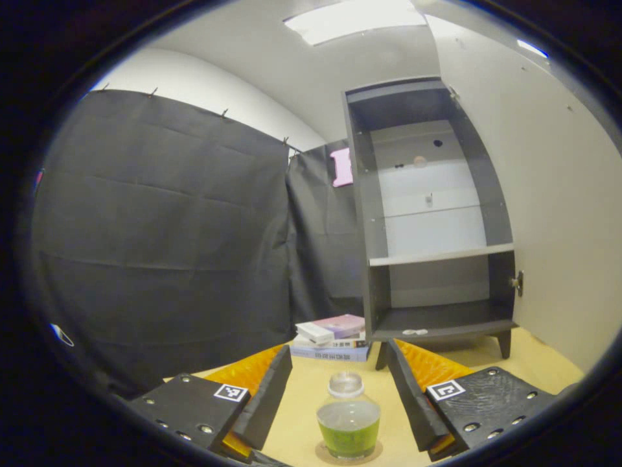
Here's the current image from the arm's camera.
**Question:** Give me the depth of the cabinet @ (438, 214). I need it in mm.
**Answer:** The cabinet @ (438, 214) sits about 639 mm away.

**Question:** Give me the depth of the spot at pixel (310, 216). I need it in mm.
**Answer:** The spot at pixel (310, 216) sits about 1274 mm away.

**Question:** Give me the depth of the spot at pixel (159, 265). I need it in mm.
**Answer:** The spot at pixel (159, 265) sits about 730 mm away.

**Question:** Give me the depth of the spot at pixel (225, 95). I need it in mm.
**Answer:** The spot at pixel (225, 95) sits about 1483 mm away.

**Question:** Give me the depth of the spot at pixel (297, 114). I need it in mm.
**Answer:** The spot at pixel (297, 114) sits about 2383 mm away.

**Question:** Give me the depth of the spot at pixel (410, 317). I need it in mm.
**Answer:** The spot at pixel (410, 317) sits about 517 mm away.

